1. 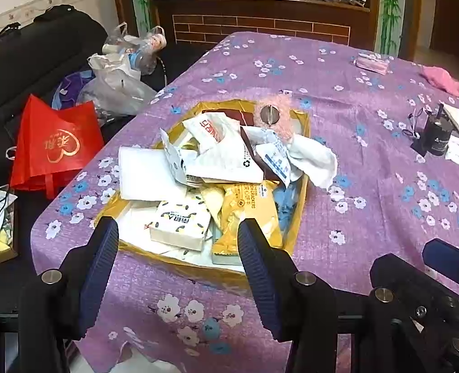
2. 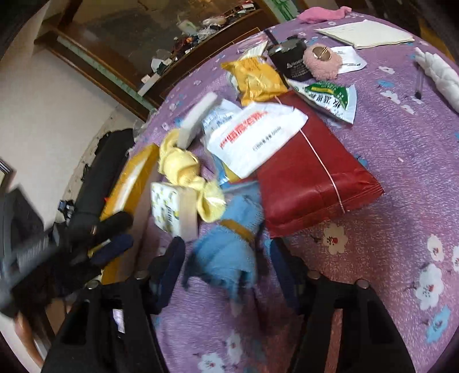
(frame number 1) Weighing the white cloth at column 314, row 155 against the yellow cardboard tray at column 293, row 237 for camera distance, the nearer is the yellow cardboard tray.
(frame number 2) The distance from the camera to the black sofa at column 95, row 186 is 105.6cm.
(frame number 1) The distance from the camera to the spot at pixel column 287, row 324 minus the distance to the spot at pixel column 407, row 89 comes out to -53.1cm.
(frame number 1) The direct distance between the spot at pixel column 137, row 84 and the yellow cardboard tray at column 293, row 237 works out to 101.1cm.
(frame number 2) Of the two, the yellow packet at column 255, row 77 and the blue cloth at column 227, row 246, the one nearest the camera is the blue cloth.
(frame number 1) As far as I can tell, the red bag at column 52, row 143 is 69.9cm from the camera.
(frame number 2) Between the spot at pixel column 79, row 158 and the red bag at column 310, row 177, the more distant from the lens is the spot at pixel column 79, row 158.
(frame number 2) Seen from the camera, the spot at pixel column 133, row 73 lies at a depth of 114.5cm.
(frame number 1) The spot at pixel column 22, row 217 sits 67.1cm from the camera.
